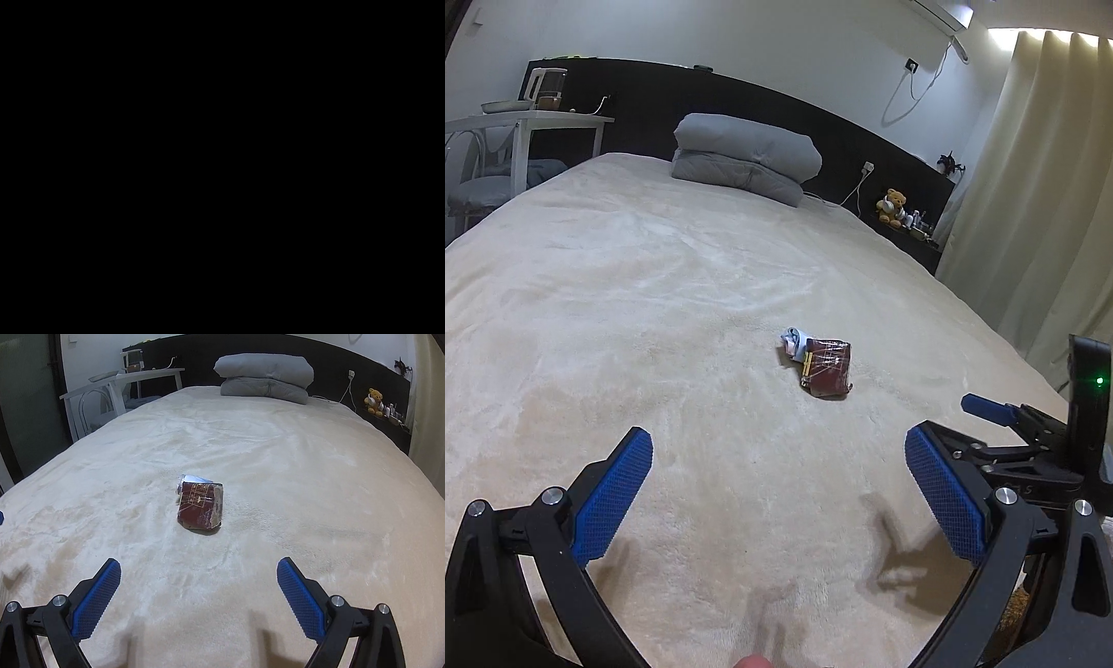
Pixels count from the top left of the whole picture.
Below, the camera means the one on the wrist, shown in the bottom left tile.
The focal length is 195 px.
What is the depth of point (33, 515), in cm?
26.9
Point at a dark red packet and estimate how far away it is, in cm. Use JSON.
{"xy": [200, 506], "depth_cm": 23.6}
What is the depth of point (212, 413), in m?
0.700
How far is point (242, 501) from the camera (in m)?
0.271
